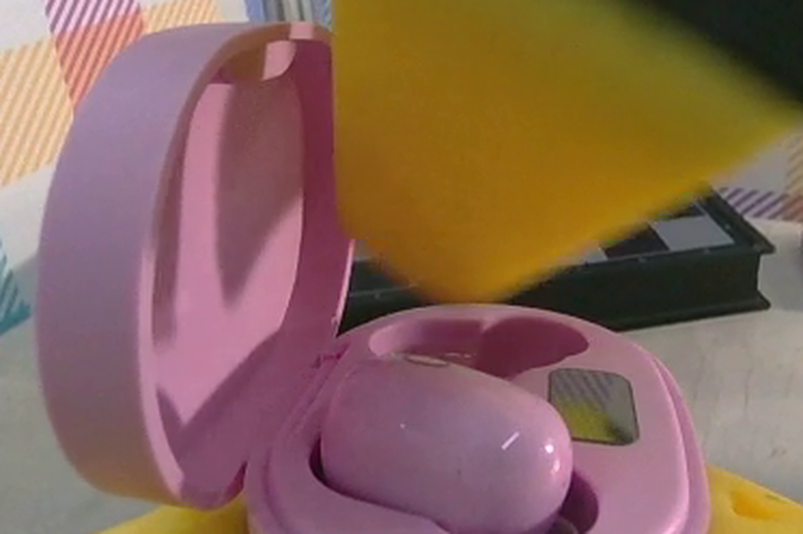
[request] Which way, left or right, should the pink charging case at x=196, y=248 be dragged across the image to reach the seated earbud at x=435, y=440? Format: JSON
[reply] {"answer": "right"}
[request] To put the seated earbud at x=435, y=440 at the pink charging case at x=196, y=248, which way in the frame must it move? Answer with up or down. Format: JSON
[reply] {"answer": "up"}
